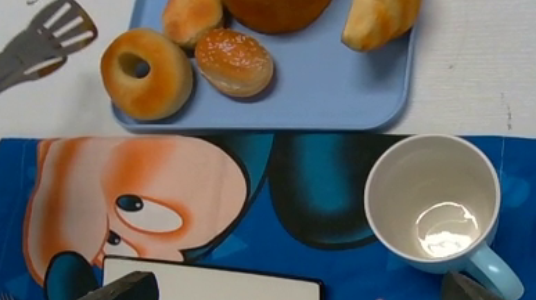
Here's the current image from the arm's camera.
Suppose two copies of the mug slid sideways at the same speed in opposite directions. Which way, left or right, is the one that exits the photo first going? Right
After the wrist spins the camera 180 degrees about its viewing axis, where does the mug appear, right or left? Left
